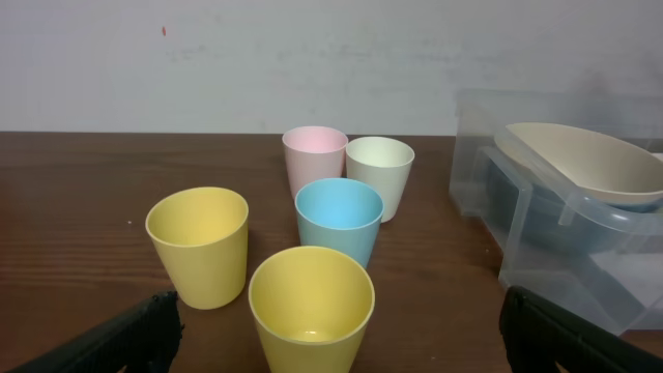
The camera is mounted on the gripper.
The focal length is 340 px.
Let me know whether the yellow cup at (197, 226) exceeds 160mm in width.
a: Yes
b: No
b
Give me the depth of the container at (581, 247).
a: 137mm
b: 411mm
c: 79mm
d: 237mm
d
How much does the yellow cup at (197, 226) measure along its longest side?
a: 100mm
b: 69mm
a
